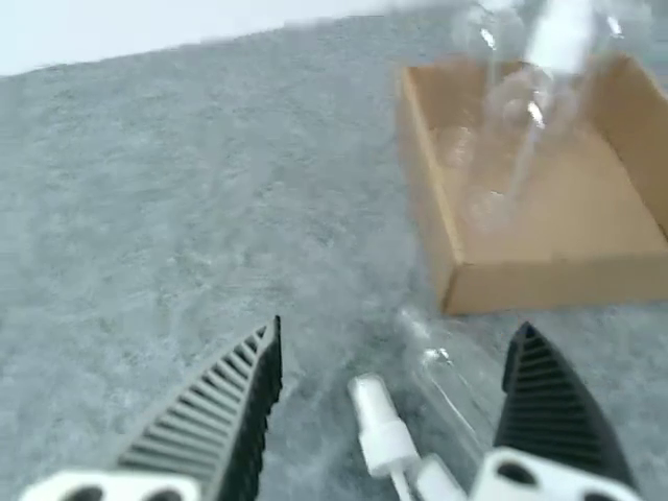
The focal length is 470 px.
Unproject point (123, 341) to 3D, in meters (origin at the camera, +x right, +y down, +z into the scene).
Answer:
(-0.111, 0.047, 0.252)

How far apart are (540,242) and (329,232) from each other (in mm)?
127

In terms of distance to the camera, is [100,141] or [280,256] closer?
[280,256]

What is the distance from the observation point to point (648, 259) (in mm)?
224

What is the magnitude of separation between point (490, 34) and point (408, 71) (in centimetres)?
6.1

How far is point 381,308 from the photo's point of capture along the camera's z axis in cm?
26.0

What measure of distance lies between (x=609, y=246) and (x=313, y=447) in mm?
205

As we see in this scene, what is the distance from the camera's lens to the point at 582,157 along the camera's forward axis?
0.32 meters

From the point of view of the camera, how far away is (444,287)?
24.0 centimetres

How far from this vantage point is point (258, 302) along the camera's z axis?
263mm

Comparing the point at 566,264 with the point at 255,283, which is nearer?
the point at 566,264

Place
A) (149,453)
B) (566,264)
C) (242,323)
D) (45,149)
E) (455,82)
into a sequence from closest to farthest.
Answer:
(149,453), (566,264), (242,323), (455,82), (45,149)

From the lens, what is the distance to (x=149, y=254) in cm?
28.6

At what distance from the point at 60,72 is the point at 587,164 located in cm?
42.2

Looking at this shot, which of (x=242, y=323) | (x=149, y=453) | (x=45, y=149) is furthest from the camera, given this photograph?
(x=45, y=149)

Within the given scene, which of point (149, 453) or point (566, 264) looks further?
point (566, 264)

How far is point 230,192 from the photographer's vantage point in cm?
31.4

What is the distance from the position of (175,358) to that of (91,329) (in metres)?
0.05

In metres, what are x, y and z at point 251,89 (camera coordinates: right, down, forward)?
(-0.066, -0.133, 0.381)

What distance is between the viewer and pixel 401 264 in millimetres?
276

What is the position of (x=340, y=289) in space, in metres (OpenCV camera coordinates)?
(0.005, 0.021, 0.267)

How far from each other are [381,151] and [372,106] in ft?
0.17

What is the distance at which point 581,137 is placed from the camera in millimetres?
335
